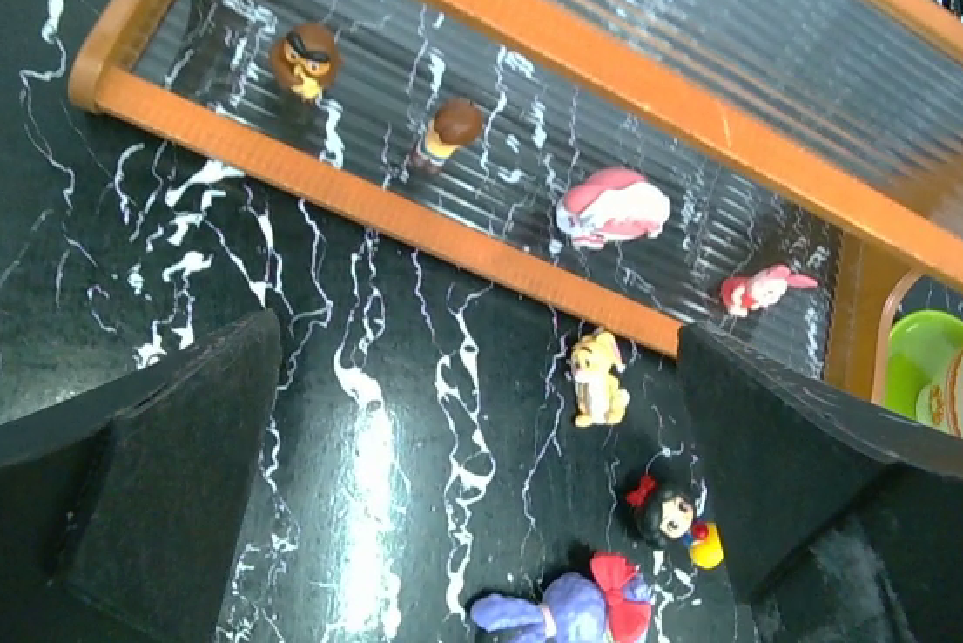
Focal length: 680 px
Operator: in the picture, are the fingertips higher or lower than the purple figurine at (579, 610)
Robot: Higher.
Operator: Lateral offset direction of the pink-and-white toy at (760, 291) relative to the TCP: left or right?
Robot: Right.
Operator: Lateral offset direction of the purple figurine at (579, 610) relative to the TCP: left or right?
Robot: Right.
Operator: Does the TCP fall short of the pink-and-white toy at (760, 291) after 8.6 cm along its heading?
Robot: Yes.
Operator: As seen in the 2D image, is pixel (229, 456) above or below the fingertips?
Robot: Below.
